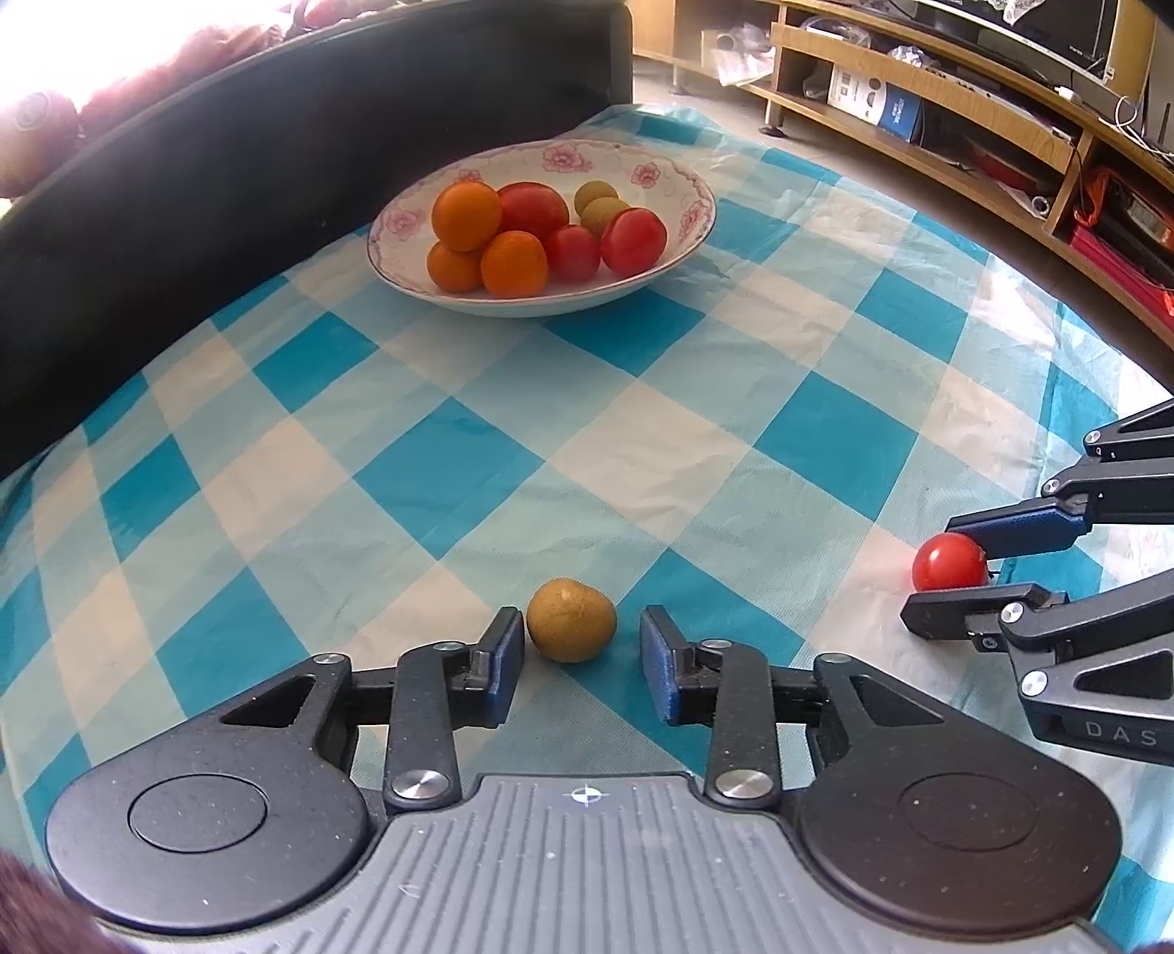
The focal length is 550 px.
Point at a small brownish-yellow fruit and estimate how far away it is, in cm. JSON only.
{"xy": [571, 621], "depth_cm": 14.3}
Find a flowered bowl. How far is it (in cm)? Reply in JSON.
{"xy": [683, 221], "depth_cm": 25.1}
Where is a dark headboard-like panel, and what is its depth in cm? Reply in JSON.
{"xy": [221, 184], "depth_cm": 23.0}
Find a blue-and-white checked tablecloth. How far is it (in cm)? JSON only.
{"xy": [441, 456], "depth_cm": 20.2}
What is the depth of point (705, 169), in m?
0.317
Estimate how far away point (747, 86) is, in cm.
97.2
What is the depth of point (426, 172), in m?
0.317
